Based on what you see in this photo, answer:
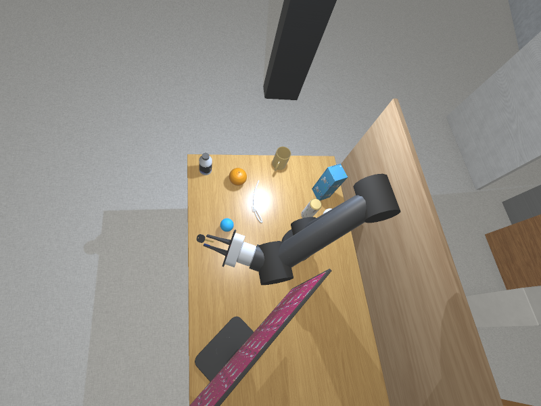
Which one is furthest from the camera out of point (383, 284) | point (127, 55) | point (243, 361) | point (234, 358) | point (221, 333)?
point (127, 55)

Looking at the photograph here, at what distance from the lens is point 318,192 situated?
55.19 inches

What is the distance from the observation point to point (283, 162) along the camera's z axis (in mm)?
1401

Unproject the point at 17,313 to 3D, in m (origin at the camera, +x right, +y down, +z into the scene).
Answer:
(-1.347, 0.590, 1.608)

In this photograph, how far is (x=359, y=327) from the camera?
1238 mm

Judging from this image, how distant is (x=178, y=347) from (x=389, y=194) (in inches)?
57.31

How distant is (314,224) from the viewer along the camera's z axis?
94.0 centimetres

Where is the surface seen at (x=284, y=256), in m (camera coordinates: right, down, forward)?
(0.043, 0.165, 0.936)

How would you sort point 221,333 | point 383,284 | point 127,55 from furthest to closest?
point 127,55
point 383,284
point 221,333

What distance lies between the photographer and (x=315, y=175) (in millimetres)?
1491

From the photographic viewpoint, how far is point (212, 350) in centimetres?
108.9

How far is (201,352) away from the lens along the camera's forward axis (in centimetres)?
108.0

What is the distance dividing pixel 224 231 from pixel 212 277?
0.627 ft

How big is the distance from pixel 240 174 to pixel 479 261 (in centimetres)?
209.5

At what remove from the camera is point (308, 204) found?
50.64 inches

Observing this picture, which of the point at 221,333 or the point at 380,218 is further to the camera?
the point at 221,333

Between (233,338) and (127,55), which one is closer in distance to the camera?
(233,338)

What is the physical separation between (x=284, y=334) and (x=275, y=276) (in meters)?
0.386

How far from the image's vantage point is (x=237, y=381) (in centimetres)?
63.3

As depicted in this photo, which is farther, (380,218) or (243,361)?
(380,218)

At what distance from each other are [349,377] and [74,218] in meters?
1.763

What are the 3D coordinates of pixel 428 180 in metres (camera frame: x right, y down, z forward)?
(1.337, -0.192, 2.552)

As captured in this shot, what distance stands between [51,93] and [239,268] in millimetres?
2014
